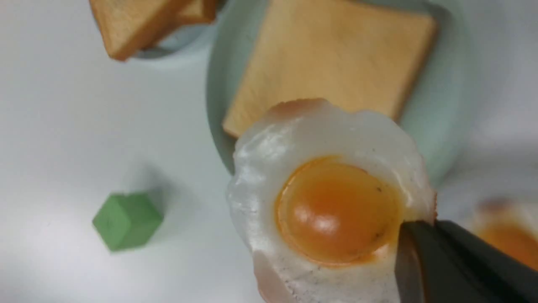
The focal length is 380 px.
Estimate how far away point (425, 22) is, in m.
0.226
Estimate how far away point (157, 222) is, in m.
0.325
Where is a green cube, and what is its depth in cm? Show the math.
Pixel: (127, 219)
Opposite edges: (110, 195), (143, 244)
Span in pixels = sqrt((143 - 110)^2 + (244 - 195)^2) = 59 px
Actual span: about 5.1 cm
Depth = focal length * actual span / span in pixels = 380 * 5.1 / 59 = 32.8 cm
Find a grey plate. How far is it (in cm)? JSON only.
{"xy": [438, 115], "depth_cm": 23.8}
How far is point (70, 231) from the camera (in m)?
0.380
